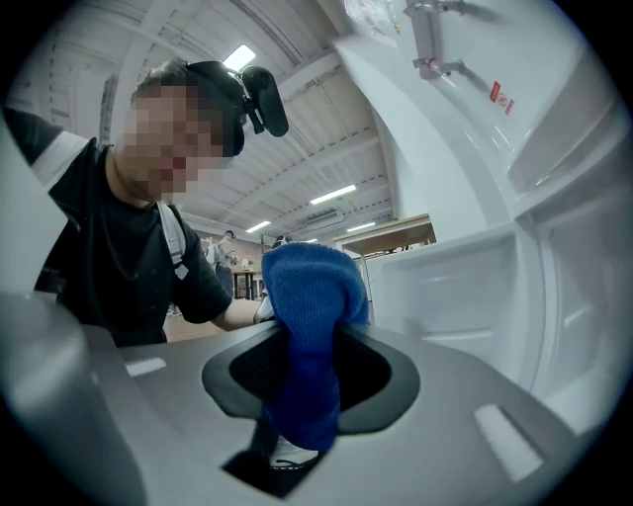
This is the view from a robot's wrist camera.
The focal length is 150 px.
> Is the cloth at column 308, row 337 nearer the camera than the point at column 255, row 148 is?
yes
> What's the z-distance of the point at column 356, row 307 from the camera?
3.8 inches
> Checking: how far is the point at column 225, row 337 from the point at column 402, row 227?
56.0 inches
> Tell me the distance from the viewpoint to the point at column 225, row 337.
2.7 inches
